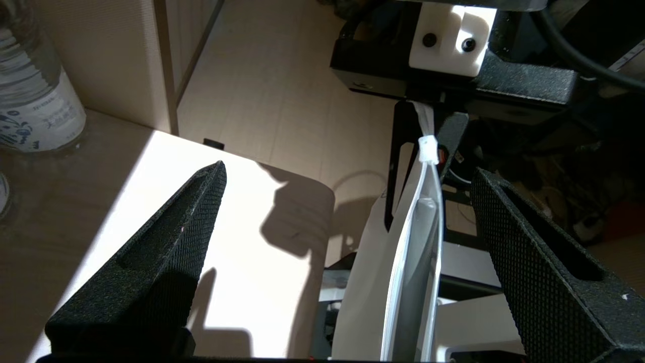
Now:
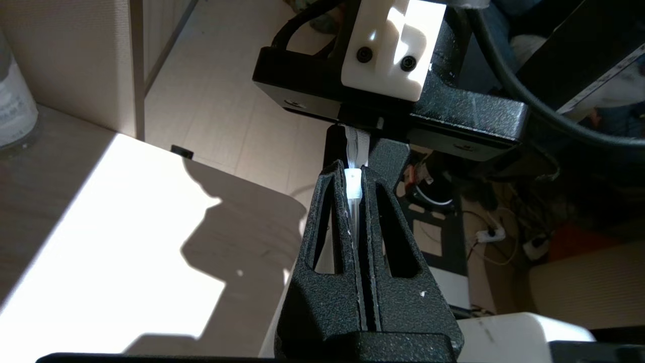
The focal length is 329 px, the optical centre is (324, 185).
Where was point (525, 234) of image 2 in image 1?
[576, 214]
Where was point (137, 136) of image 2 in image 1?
[172, 131]
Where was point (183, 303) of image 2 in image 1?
[221, 282]
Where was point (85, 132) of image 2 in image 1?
[126, 131]
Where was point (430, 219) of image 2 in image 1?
[463, 199]
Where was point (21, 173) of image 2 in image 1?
[76, 170]
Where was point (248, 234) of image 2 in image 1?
[278, 218]
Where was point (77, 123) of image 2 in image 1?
[119, 123]
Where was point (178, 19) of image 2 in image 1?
[207, 19]
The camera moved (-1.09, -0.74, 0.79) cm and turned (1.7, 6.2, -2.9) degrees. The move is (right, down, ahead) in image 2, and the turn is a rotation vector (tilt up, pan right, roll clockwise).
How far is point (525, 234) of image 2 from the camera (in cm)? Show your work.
Same point in image 1: (576, 214)
Lens distortion: small
Without the rotation = (576, 214) rotated by (-1.7, -6.2, 2.9) degrees = (523, 232)
Shift in x = 523 - 525 = -2 px, too small to triangulate
Estimated depth ≈ 178.9 cm
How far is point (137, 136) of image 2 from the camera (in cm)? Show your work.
Same point in image 1: (172, 131)
Lens distortion: small
Without the rotation = (172, 131) rotated by (-1.7, -6.2, 2.9) degrees = (130, 129)
Shift in x = 130 - 137 = -7 px, too small to triangulate
Estimated depth ≈ 31.3 cm
